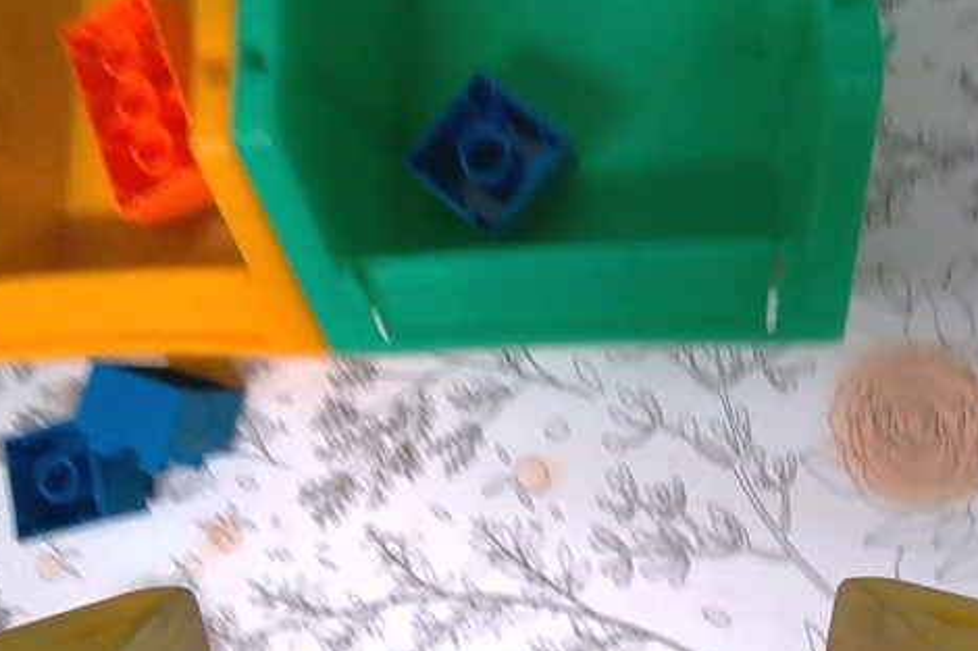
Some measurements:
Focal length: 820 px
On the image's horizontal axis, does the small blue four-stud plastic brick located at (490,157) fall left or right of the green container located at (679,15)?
left
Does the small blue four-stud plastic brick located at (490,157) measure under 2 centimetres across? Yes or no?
no
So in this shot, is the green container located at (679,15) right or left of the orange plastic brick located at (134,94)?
right
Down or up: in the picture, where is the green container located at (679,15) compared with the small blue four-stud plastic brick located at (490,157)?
up
